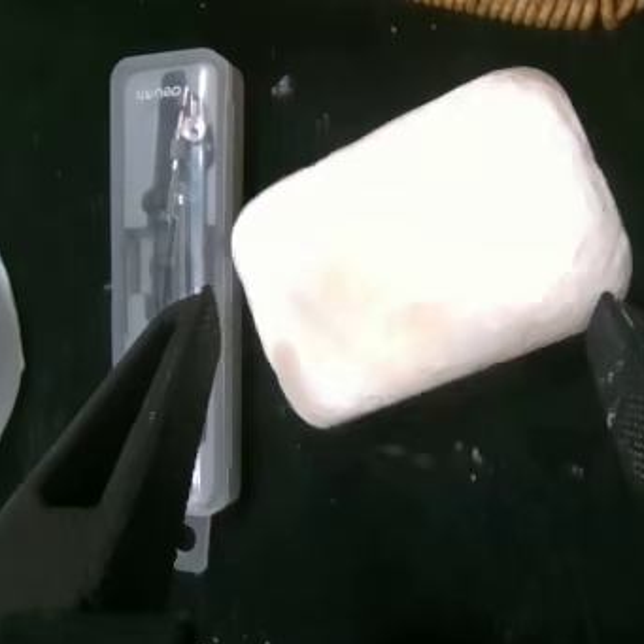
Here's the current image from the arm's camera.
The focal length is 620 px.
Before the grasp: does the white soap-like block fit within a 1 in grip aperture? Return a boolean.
False
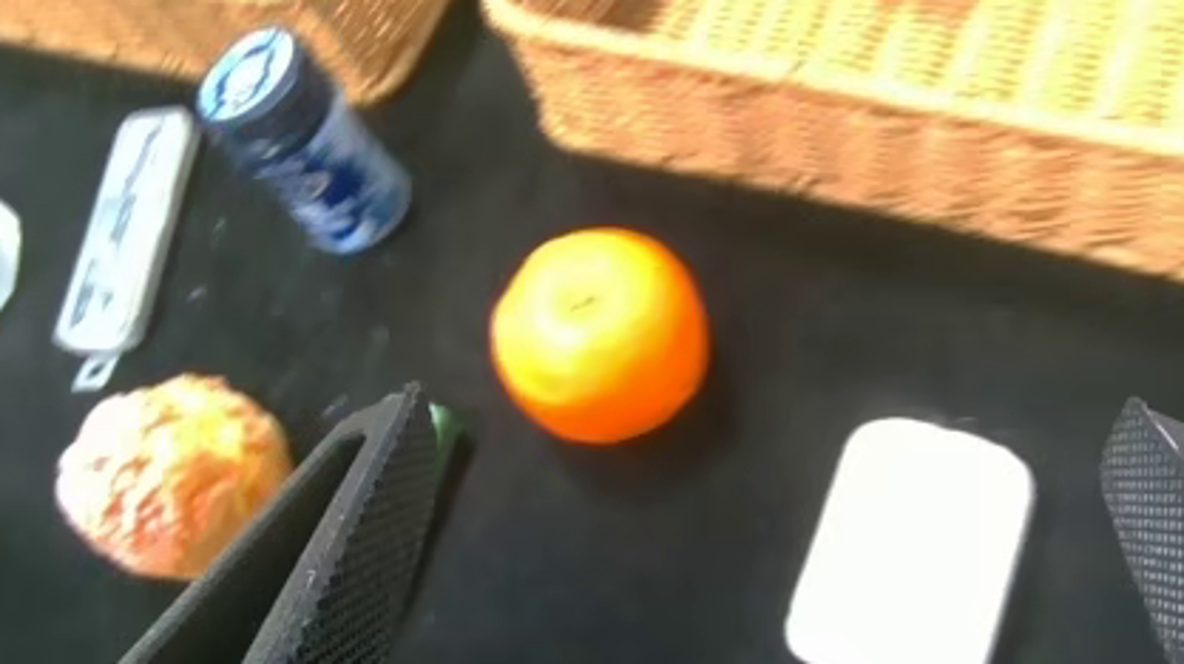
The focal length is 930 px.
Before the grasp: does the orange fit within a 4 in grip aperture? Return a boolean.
True
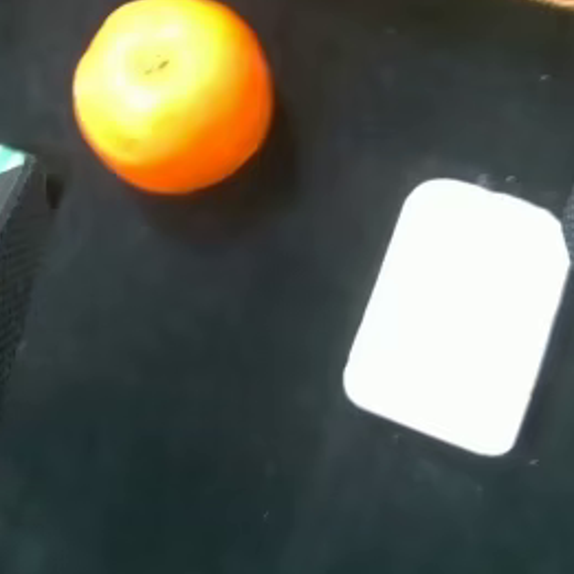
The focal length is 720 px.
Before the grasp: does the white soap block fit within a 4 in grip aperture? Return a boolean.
True
